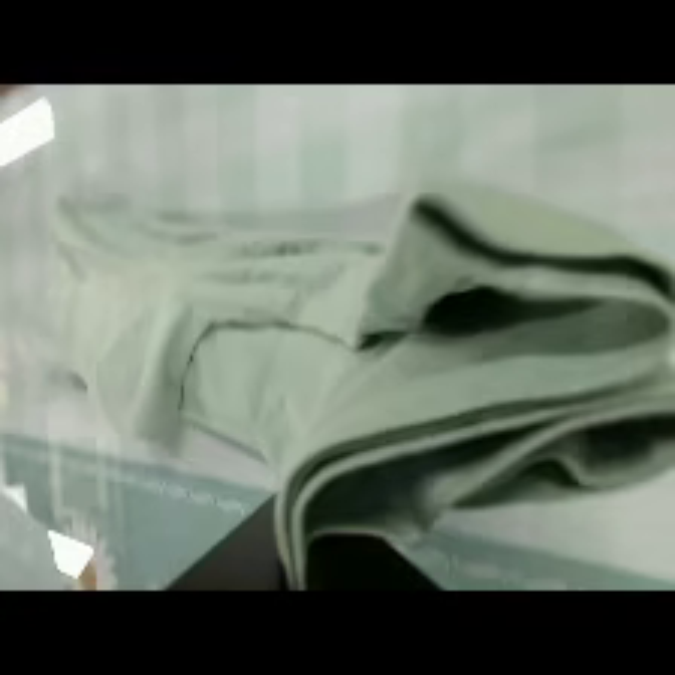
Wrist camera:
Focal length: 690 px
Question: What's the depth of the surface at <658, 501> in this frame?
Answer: It's 30.8 cm away.

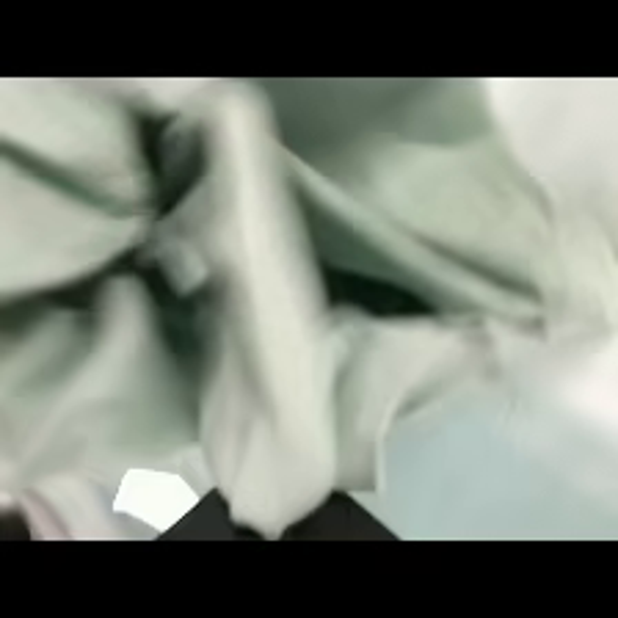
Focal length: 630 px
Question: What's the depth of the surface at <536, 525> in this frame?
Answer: It's 31.5 cm away.

